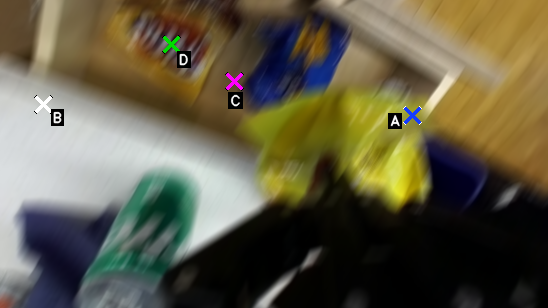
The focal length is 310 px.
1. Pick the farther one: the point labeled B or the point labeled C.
the point labeled C
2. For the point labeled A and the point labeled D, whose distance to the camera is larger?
the point labeled D
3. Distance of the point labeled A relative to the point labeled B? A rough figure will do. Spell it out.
twenty-five centimetres
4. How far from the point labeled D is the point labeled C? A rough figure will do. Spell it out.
eight centimetres
